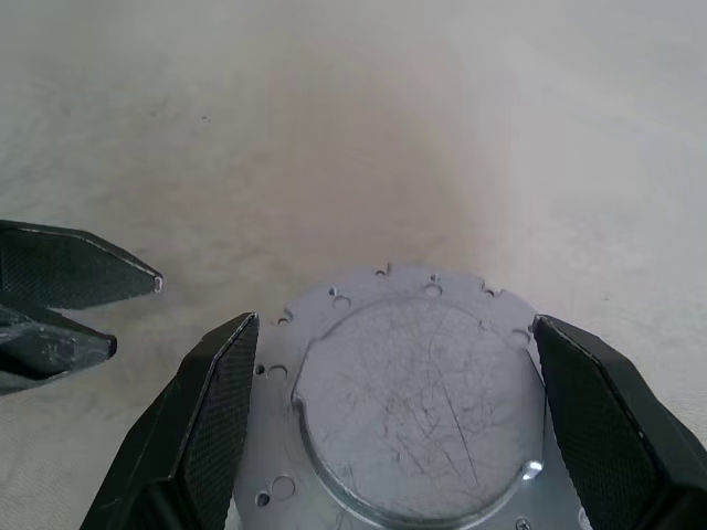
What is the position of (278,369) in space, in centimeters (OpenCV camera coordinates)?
(-1.5, 2.4, 9.8)

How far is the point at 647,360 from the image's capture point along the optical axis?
13.4 cm

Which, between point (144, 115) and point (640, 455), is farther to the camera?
point (144, 115)

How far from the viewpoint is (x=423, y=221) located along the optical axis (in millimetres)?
170

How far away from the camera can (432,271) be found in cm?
11.0

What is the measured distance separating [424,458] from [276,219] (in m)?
0.117

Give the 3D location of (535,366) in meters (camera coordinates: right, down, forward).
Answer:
(0.041, 0.022, 0.094)

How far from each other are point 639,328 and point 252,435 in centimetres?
12.7

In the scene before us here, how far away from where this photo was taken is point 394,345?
96 millimetres

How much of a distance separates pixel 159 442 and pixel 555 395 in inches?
2.95

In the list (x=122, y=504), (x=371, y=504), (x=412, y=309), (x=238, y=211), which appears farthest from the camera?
(x=238, y=211)

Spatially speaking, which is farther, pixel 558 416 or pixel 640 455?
pixel 558 416

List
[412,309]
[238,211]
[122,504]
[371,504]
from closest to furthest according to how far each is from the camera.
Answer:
[122,504]
[371,504]
[412,309]
[238,211]

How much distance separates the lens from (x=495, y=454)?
8.2cm

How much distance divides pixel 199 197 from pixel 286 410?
12.0 centimetres

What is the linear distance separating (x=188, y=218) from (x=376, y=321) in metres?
0.109

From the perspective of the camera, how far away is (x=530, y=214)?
0.168 metres

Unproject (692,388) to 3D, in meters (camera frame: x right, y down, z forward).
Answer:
(0.104, 0.038, 0.129)

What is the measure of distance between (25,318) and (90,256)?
5.4 cm

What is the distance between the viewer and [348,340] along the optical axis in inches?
3.80

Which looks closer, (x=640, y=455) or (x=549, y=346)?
(x=640, y=455)

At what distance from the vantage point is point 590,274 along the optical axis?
0.152 m

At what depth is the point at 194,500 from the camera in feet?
0.204
